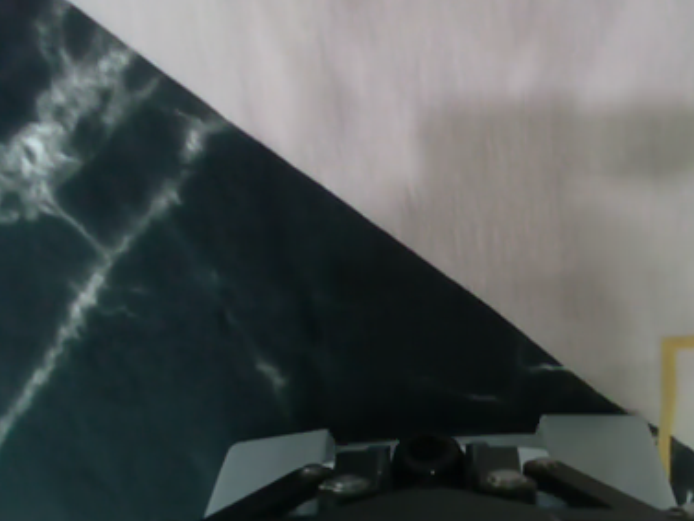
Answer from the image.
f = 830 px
Could you estimate how far pixel (256,234) is from the camera in mm? Answer: around 301 mm
From this vantage point, how far off is pixel (249,380) in mm? Answer: around 331 mm
How far away from the viewer does pixel (157,183) sit in mm? Answer: around 295 mm
Depth of pixel (280,426) from the viewer in mm? Answer: around 340 mm
Need the camera-distance difference: pixel (186,459) minus pixel (527,15). Report lengths in mm. Answer: around 95 mm
At what distance from the camera does pixel (251,407) appear in mm? Answer: around 337 mm
How far apart are pixel (251,407) and pixel (186,459) in real space, point to point in mm? Answer: around 38 mm
How much distance lies between pixel (157,183) and pixel (249,380), point to point in mm? Answer: around 86 mm
